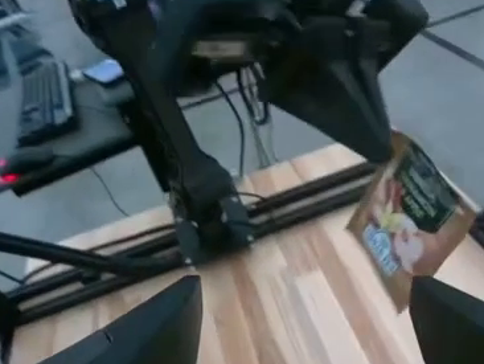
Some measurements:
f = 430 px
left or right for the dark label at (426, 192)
Measured against the claw, the dark label at (426, 192) lies right.
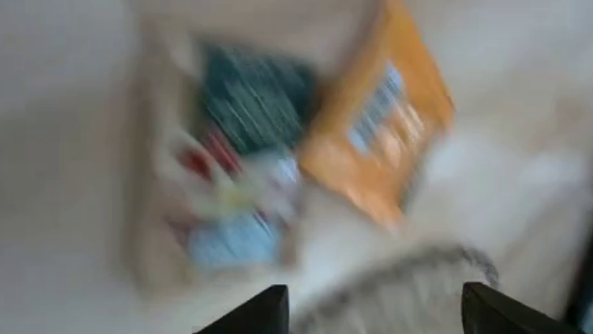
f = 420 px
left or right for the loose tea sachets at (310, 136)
Measured against the claw, the loose tea sachets at (310, 136) lies left.
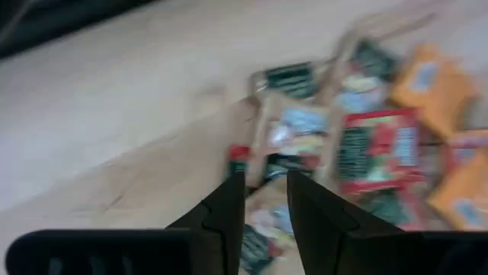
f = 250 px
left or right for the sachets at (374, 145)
Measured against the claw, the sachets at (374, 145) lies right.
